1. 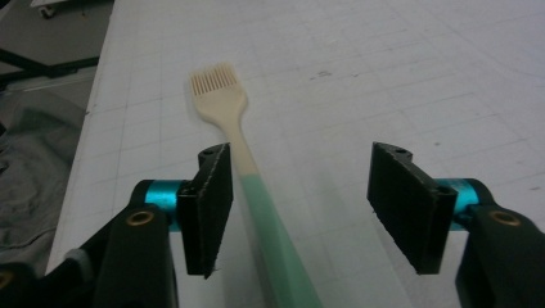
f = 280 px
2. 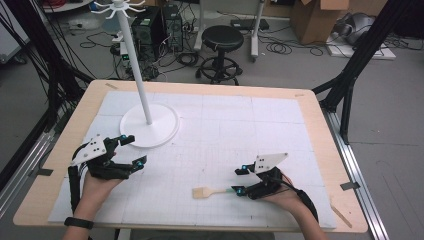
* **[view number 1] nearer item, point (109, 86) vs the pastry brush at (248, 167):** the pastry brush at (248, 167)
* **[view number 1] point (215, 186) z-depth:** 8.4 cm
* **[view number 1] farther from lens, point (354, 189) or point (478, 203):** point (354, 189)
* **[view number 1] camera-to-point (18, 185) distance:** 25.5 cm
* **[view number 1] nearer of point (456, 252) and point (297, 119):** point (456, 252)
